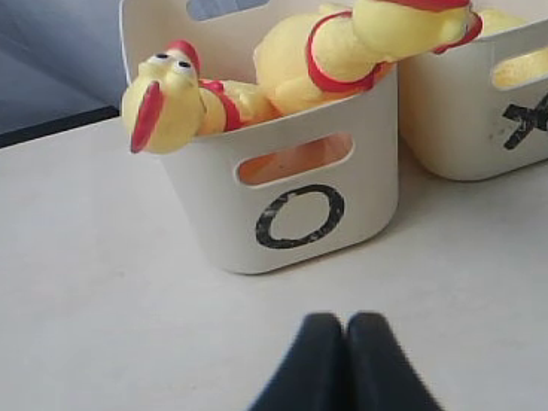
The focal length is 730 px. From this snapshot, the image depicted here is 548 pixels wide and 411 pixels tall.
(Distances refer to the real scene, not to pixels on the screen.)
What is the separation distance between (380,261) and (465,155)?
106mm

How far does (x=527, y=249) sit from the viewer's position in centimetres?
51.8

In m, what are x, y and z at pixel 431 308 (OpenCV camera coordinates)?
(0.107, 0.071, 0.498)

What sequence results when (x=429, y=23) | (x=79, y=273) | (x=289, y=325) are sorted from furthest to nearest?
(x=79, y=273), (x=289, y=325), (x=429, y=23)

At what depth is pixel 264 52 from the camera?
0.502m

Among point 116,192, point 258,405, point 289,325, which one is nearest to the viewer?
point 258,405

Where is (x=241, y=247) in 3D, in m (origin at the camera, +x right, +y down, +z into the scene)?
(-0.022, 0.030, 0.518)

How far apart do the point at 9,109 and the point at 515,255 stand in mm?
759

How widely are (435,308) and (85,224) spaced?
299mm

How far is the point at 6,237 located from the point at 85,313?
125 millimetres

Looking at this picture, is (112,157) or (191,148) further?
(112,157)

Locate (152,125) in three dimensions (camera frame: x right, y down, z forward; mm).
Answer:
(-57, -38, 351)

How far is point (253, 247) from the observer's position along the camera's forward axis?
518mm

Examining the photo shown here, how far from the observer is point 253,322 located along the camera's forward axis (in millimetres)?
519

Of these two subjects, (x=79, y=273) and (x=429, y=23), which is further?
(x=79, y=273)

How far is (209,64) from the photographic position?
673 millimetres

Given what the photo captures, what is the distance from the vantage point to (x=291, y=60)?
461mm

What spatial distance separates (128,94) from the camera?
0.361 metres

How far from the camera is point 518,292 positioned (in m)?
0.494

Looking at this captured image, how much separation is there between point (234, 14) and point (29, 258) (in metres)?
0.267

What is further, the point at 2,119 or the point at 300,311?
the point at 2,119

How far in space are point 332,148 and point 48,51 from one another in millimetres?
553

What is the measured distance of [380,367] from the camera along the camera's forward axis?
0.318ft
